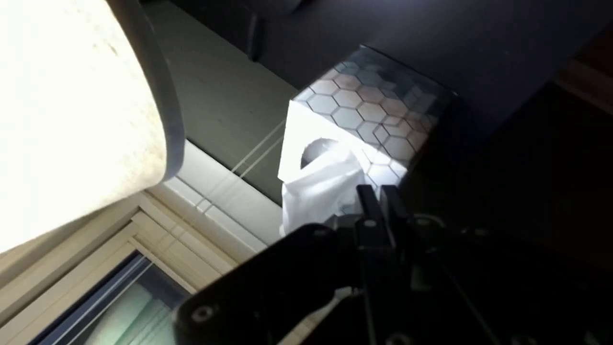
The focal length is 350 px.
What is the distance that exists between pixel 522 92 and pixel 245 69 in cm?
35.8

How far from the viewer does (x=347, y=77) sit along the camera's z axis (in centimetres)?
32.9

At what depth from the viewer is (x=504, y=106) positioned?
1.101ft

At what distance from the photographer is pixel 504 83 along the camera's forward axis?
0.323m

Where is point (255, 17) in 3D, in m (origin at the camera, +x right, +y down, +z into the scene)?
(-0.065, -0.193, 0.434)

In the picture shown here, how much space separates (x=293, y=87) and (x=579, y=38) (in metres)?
0.313

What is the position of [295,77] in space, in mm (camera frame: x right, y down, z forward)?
(-18, -129, 468)

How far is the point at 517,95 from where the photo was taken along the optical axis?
323 mm

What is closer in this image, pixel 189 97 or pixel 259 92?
pixel 259 92

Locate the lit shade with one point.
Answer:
(72, 106)

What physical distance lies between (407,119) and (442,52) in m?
0.083

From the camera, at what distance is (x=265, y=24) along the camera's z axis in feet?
1.439

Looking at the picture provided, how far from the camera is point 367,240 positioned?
0.382ft

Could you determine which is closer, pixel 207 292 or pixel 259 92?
pixel 207 292

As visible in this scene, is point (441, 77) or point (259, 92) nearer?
point (441, 77)

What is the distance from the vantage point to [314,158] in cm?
32.5

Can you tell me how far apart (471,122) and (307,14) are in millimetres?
213

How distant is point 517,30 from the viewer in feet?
0.953
